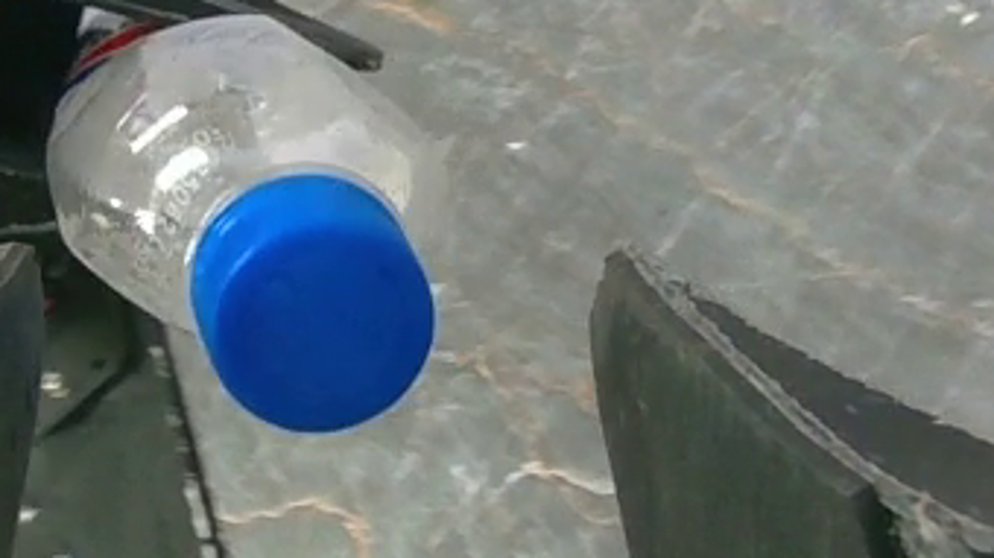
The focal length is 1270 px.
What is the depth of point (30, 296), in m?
0.14
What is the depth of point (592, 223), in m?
0.41
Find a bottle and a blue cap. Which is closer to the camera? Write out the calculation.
Bottle: pixel (185, 150), depth ≈ 19.8 cm
Blue cap: pixel (314, 302), depth ≈ 15.7 cm
Comparison: 15.7 < 19.8
Answer: blue cap
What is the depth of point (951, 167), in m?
0.34
